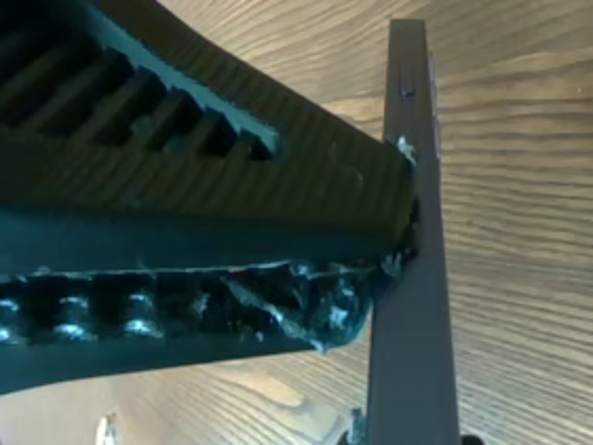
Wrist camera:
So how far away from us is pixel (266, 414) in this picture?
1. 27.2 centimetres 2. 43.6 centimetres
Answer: 2. 43.6 centimetres
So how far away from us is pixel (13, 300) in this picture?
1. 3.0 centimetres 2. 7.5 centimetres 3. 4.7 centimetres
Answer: 2. 7.5 centimetres
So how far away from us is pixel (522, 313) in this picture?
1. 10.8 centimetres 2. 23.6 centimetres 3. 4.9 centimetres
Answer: 2. 23.6 centimetres
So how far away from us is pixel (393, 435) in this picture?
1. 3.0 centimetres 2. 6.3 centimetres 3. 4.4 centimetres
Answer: 2. 6.3 centimetres
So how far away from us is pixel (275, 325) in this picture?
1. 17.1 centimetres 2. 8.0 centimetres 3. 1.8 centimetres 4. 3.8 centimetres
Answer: 2. 8.0 centimetres
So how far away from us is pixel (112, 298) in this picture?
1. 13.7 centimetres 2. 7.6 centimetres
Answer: 2. 7.6 centimetres
